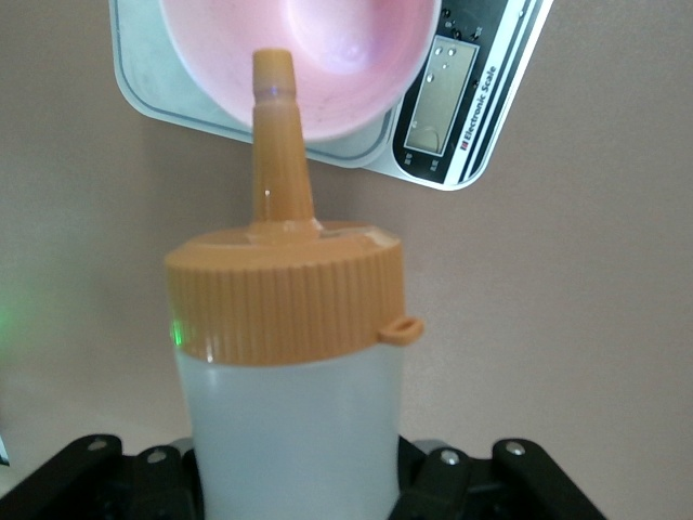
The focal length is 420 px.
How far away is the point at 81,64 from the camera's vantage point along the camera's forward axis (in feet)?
0.836

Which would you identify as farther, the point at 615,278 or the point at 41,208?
the point at 41,208

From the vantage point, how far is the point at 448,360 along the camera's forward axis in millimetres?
318

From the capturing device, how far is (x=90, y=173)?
0.961 feet

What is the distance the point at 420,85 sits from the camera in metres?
0.207

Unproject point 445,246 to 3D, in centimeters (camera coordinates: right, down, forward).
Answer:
(6.2, -1.0, 27.1)

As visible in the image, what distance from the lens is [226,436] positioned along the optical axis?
0.097 metres

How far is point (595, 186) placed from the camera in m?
0.236

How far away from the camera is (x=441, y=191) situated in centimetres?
25.4

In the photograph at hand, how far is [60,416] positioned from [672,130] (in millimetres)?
593

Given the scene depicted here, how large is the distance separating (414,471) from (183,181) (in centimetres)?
24.1

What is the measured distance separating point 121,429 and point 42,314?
0.501 ft

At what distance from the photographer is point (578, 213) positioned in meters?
0.246

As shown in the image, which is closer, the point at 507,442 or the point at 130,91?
the point at 507,442

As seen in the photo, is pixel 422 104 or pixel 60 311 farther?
pixel 60 311

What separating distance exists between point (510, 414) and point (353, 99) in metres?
0.281

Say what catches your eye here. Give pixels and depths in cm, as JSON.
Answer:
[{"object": "sauce", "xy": [289, 358], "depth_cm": 9.3}]

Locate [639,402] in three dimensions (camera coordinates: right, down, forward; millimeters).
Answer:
(213, 103, 305)
